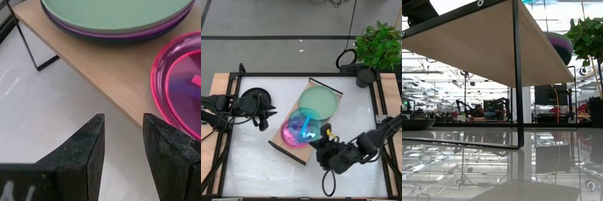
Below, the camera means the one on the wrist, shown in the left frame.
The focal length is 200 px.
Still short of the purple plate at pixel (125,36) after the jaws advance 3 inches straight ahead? yes
